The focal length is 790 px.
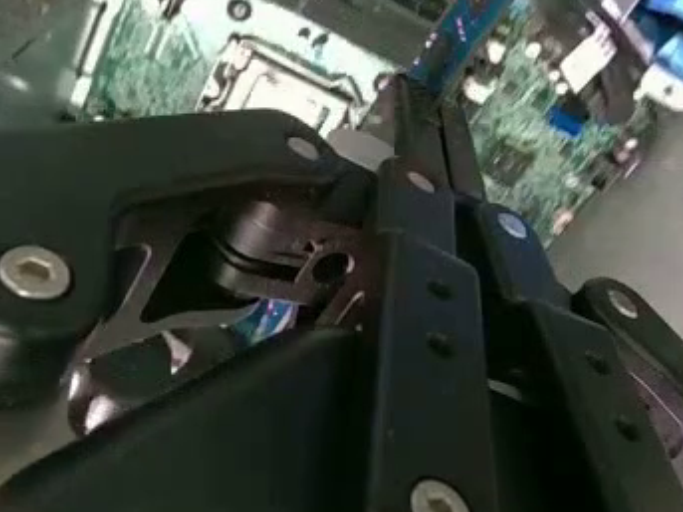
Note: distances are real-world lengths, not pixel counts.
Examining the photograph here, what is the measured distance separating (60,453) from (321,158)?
0.065m

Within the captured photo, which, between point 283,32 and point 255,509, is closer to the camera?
point 255,509

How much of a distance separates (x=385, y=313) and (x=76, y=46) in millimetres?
316

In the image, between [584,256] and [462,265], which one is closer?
[462,265]

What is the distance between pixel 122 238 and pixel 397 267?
3.2 centimetres

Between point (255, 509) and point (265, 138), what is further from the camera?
point (265, 138)

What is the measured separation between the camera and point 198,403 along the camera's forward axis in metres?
0.075

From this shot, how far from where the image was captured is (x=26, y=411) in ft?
0.255

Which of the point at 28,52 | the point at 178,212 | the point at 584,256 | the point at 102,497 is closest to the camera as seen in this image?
the point at 102,497

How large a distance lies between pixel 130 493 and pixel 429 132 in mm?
96

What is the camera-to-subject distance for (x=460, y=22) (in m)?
0.161

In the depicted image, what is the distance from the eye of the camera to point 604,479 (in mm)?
80

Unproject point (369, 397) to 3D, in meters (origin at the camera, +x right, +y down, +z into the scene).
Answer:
(0.003, 0.013, 0.078)

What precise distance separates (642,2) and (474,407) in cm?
17.4

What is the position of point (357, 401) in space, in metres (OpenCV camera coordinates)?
(0.002, 0.014, 0.081)

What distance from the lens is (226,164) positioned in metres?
0.103

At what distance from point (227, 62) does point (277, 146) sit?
264mm

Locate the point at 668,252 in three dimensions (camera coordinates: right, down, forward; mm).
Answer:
(134, -2, 321)

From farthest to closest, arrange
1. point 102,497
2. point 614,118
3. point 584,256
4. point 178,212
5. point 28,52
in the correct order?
point 584,256
point 614,118
point 28,52
point 178,212
point 102,497

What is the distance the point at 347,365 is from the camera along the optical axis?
0.291 ft

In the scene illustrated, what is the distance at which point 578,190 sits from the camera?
390 millimetres

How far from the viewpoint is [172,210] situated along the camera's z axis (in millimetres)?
98

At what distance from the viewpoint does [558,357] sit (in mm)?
95
